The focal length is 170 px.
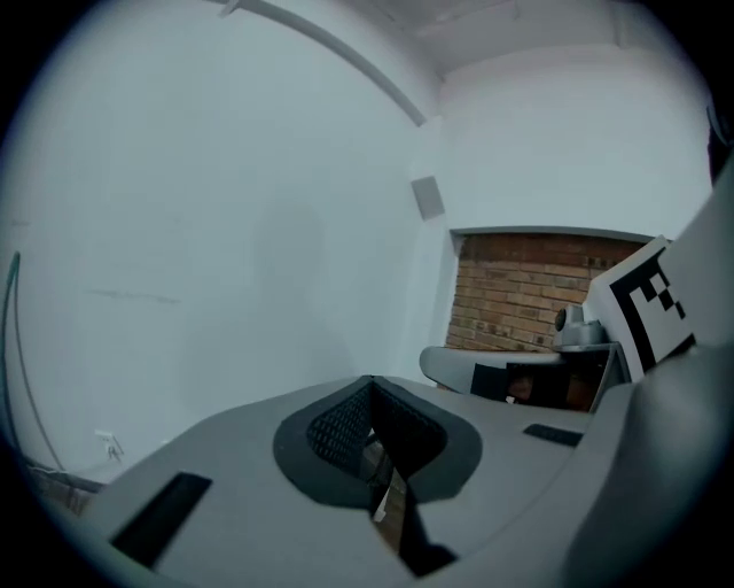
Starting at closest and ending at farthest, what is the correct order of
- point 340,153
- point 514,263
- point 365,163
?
point 340,153 < point 365,163 < point 514,263

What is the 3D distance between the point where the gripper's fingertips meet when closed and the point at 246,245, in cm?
50.5

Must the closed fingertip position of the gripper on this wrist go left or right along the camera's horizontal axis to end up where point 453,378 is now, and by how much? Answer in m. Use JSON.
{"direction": "right", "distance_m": 0.051}

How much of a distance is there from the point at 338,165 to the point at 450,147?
77.4cm

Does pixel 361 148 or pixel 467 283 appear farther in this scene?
pixel 467 283

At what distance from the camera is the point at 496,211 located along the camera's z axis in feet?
2.254

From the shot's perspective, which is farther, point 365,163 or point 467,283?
point 467,283

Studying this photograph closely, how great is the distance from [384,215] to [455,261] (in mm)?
508

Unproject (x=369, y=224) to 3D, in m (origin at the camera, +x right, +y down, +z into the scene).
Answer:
(0.003, -0.283, 0.705)

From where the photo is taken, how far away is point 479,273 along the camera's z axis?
86.8 cm

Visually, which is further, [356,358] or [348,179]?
[356,358]

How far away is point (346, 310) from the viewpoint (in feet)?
2.226

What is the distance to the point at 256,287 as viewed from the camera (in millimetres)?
453

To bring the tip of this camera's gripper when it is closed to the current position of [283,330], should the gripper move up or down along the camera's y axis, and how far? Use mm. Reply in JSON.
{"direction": "down", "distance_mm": 72}

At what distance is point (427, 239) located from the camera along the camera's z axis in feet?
2.982

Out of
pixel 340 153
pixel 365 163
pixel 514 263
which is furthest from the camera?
pixel 514 263

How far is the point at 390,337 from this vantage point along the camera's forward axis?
2.883 feet

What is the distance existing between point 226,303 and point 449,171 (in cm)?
119.6

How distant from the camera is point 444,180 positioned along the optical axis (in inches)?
31.91

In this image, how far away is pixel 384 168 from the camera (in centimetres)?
72.1

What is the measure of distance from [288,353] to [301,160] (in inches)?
25.59

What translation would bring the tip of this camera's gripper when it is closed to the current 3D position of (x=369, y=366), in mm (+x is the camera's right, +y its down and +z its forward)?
(-5, 314, 692)

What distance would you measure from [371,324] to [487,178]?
96.2 centimetres

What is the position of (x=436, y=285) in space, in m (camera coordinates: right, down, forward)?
(0.345, -0.031, 0.857)

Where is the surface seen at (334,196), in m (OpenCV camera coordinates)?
(-0.127, -0.345, 0.581)

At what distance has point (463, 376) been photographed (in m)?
0.101

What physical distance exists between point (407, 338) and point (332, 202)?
77.6cm
